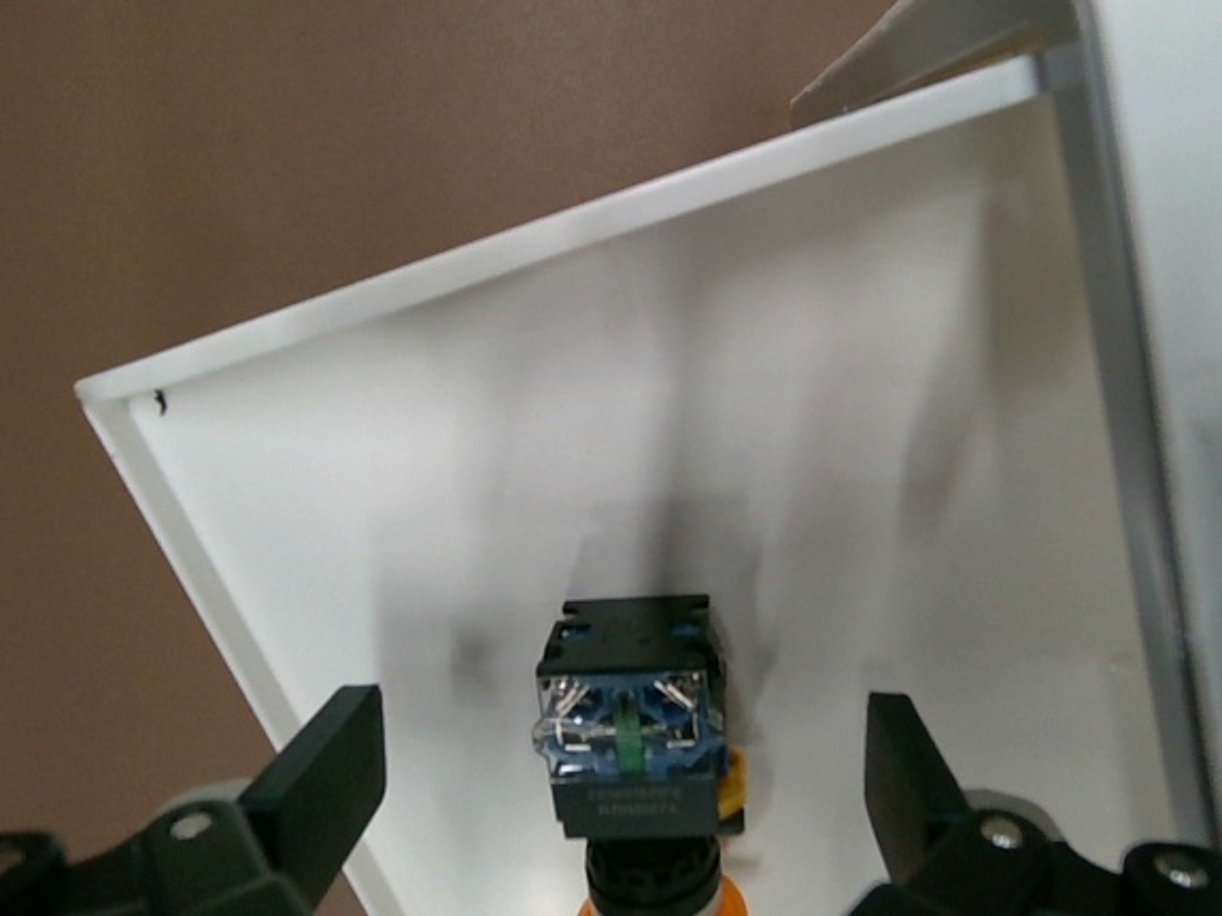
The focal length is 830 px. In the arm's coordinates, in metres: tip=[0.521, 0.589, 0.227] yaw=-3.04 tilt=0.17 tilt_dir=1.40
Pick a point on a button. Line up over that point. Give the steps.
Button: at (632, 749)
Spot straight below the gripper: (631, 708)
Error right in the image ≈ 0.000 m
Error up in the image ≈ -0.005 m
Image right, in the arm's axes = (cos(yaw), sin(yaw)) = (cos(-3.04), sin(-3.04)) = (-0.995, -0.101)
Image up, in the arm's axes = (-sin(yaw), cos(yaw)) = (0.101, -0.995)
Move = error right * image right + error up * image up = 0.000 * (-0.995, -0.101) + (-0.005) * (0.101, -0.995) = (-0.001, 0.005) m
Goal = tip + move = (0.521, 0.589) + (-0.001, 0.005) = (0.520, 0.594) m
Length of the move = sqrt((-0.001)^2 + 0.005^2) = 0.005 m
Already lined up (within 0.02 m)? 0.005 < 0.02, so yes
